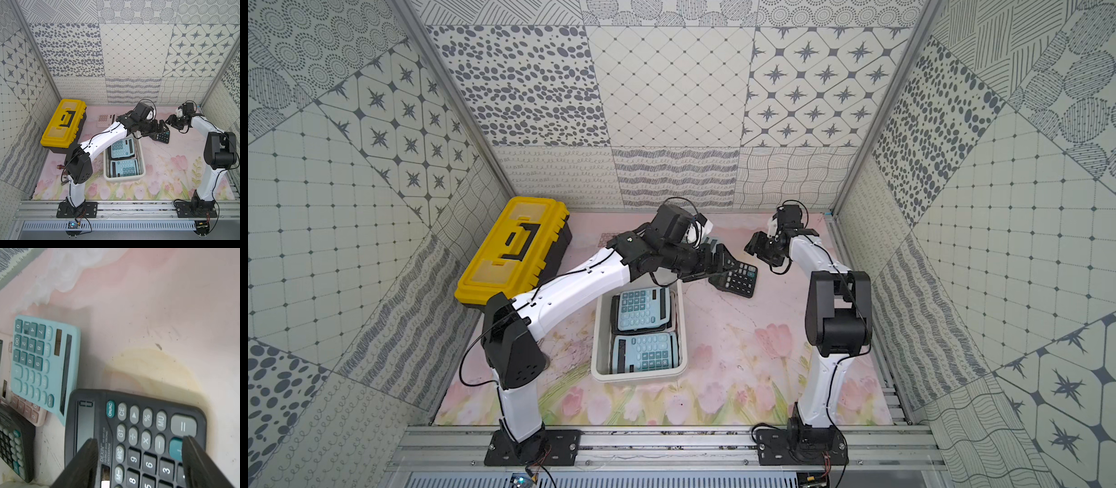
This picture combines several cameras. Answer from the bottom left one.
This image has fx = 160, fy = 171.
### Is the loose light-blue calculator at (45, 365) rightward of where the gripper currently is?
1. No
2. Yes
1. No

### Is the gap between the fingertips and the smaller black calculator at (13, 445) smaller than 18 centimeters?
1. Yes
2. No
2. No

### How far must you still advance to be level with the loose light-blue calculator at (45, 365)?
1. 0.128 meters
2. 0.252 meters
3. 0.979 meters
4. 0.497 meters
1. 0.128 meters

